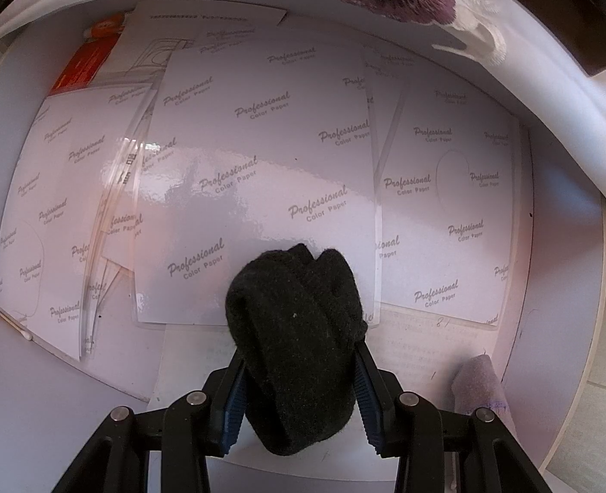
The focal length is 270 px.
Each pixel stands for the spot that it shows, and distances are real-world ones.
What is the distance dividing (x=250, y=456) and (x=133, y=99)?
0.261 metres

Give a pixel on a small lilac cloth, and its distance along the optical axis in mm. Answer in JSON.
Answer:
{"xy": [478, 386], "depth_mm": 122}

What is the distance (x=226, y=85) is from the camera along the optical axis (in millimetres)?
150

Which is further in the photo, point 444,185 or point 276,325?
point 444,185

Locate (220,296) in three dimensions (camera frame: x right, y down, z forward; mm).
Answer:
(-45, 27, 139)

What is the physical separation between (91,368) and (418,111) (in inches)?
11.77

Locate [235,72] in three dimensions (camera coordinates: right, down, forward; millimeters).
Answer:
(-46, -123, 152)

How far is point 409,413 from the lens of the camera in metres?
0.063

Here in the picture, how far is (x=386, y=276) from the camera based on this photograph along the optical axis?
15.0 cm

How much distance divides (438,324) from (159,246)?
17.9 centimetres

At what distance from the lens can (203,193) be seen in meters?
0.142

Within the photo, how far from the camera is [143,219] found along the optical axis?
0.137m

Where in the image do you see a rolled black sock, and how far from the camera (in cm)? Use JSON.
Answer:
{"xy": [295, 343], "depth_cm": 9.3}

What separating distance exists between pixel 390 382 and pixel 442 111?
0.194 meters

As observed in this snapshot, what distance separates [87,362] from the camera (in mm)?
127

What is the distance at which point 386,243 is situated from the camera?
0.497 feet

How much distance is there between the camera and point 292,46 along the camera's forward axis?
0.521 feet

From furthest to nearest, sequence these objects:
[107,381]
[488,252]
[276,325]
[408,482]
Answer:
[488,252]
[107,381]
[276,325]
[408,482]

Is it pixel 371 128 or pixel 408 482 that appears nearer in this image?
pixel 408 482
